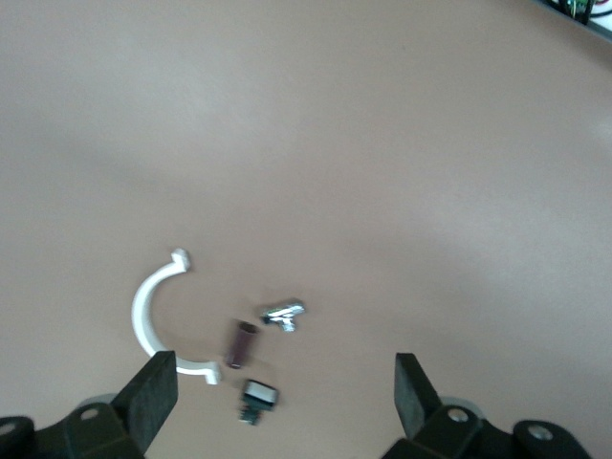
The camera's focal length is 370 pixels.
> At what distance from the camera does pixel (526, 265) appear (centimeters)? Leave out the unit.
51.5
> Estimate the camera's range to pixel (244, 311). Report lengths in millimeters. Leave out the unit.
538
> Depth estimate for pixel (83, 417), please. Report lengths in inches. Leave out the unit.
4.0
